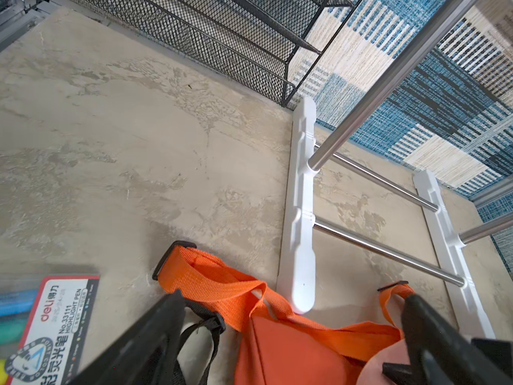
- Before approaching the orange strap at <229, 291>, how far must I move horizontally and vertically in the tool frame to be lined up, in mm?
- Left by 62mm; down by 121mm
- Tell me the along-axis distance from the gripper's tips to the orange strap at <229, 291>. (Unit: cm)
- 10.2cm
